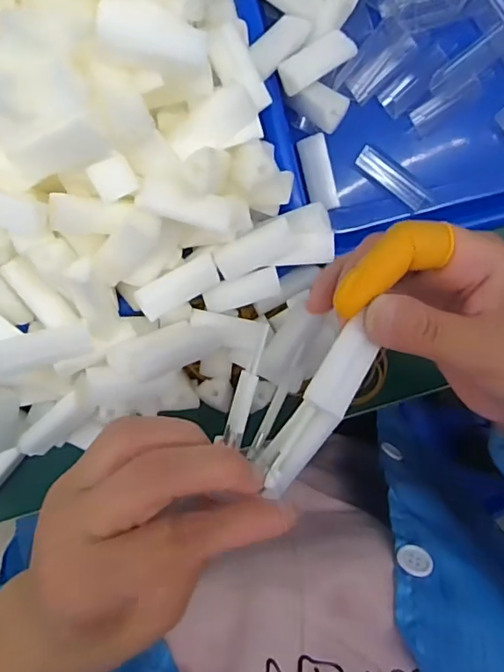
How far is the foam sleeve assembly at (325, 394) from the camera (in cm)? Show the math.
Edges: (366, 334), (263, 492)
True size: about 7.7 cm
Size in pixels = sqrt((366 - 263)^2 + (492 - 334)^2) = 189 px
Focal length: about 520 px
Depth = focal length * true size / size in pixels = 520 * 7.7 / 189 = 21.2 cm
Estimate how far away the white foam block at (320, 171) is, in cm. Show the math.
Edges: (310, 135), (328, 209)
True size: about 4.8 cm
Size in pixels = sqrt((328 - 310)^2 + (209 - 135)^2) = 76 px
Depth = focal length * true size / size in pixels = 520 * 4.8 / 76 = 32.8 cm
